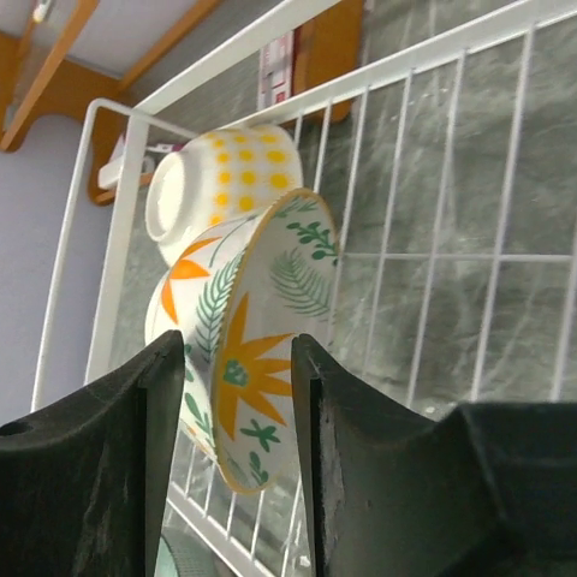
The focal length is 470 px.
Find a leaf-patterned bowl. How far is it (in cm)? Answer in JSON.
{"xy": [279, 243], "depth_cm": 20.4}
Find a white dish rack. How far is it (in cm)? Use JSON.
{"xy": [523, 18], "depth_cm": 16.9}
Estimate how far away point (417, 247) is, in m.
0.250
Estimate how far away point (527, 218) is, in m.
0.205
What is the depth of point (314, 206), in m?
0.208
